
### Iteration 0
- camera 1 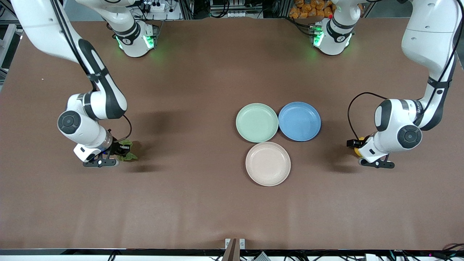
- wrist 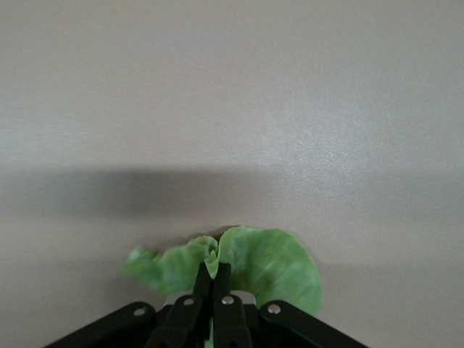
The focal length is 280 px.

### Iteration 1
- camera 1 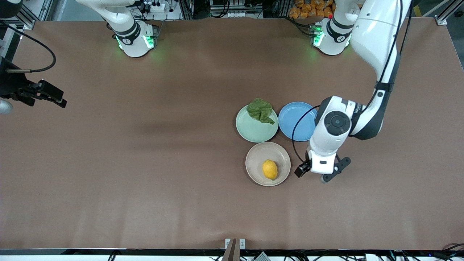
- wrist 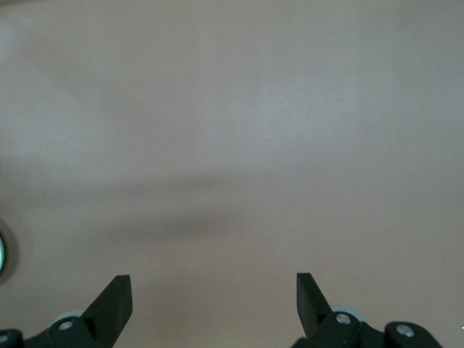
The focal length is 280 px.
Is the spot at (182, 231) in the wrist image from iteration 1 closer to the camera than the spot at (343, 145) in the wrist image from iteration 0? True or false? False
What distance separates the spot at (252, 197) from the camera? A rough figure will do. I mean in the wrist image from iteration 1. 24 inches
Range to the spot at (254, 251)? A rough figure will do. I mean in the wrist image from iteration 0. 7 inches
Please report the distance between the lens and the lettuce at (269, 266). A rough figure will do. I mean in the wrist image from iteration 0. 7 inches
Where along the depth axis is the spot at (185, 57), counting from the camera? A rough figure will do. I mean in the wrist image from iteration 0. 7 inches
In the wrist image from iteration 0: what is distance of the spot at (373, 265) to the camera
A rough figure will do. 7 inches
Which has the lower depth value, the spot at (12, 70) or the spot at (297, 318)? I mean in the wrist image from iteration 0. The spot at (297, 318)
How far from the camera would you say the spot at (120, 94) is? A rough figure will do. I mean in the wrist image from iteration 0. 7 inches
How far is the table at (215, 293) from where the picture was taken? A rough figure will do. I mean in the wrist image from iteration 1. 25 inches
